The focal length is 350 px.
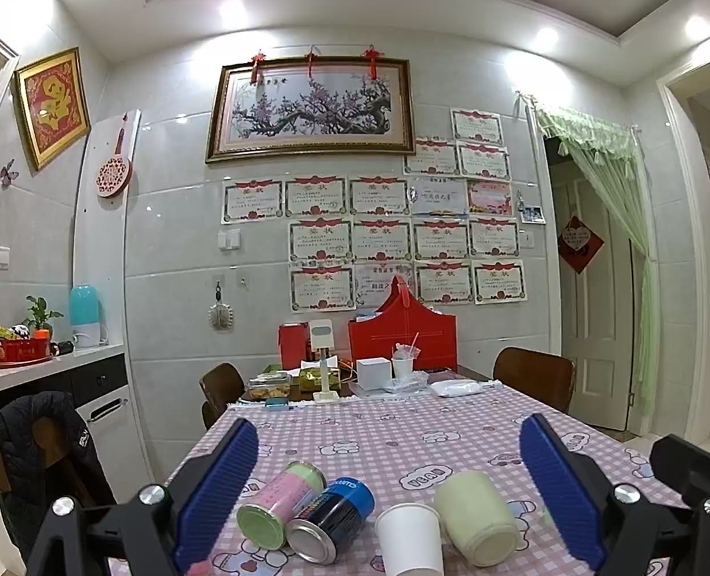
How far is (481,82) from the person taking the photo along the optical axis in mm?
1631

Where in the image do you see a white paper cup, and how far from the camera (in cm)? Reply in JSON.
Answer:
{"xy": [412, 548], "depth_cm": 26.1}

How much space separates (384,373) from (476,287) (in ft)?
2.366

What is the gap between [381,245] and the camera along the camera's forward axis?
154.8 centimetres

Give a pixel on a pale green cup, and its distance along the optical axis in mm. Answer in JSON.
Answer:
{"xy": [478, 517], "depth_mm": 281}

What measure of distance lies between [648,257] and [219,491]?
97.33 inches

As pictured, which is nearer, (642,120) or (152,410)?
(152,410)

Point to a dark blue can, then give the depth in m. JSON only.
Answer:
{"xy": [333, 520], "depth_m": 0.316}

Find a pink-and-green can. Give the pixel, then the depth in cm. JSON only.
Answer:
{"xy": [281, 505], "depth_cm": 34.5}

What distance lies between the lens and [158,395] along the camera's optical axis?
4.725 feet

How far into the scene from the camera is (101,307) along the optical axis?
4.618 feet

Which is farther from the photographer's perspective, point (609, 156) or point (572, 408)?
point (572, 408)

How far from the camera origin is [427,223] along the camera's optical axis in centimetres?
156.8

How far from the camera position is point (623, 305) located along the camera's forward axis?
6.172 feet

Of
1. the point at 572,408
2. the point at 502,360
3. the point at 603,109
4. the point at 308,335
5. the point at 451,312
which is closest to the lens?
the point at 502,360

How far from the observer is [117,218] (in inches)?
56.58

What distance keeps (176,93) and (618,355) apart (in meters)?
3.157

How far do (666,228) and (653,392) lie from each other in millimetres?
1098

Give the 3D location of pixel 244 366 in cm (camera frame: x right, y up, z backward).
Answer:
(-48.9, -33.7, -148.1)

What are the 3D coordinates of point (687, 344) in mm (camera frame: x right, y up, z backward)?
(2023, -284, -1430)

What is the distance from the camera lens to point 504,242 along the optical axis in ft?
5.228
